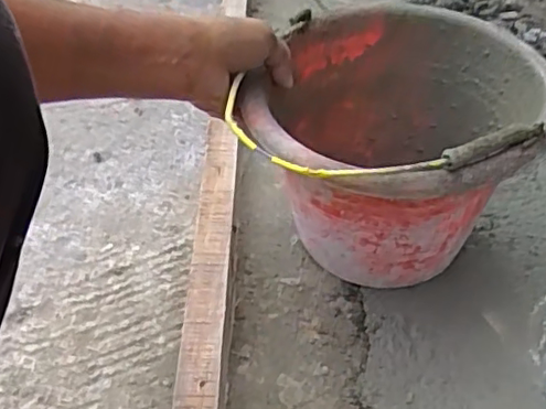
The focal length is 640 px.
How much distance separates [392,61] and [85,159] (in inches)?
16.33

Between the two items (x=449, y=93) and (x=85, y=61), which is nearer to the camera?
(x=85, y=61)

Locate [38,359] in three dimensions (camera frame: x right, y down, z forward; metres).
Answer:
(-0.235, 0.157, 0.638)

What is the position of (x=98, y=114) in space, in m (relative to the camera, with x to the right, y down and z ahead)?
(-0.245, -0.124, 0.941)

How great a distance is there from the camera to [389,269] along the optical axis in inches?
24.92

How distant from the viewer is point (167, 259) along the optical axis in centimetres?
72.3

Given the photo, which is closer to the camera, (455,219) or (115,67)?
(115,67)

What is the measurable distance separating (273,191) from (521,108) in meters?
0.297

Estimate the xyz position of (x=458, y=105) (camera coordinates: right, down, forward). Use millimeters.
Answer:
(205, -107, 723)

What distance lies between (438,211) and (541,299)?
179 millimetres

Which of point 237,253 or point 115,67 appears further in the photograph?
point 237,253

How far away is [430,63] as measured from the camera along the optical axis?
2.375 feet

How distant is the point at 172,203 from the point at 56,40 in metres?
0.345

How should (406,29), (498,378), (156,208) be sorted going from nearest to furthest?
(498,378) < (406,29) < (156,208)

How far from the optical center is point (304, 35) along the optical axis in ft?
2.219

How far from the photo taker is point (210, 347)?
55.8 cm

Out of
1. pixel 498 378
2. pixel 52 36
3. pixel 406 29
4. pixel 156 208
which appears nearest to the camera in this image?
pixel 52 36

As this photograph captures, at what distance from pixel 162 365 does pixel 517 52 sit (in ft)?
1.528

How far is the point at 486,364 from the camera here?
1.930 feet

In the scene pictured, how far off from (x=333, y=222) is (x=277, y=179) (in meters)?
0.226

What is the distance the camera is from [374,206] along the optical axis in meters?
0.550

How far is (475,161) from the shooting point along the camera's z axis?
513mm

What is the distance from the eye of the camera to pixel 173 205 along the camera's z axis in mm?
790
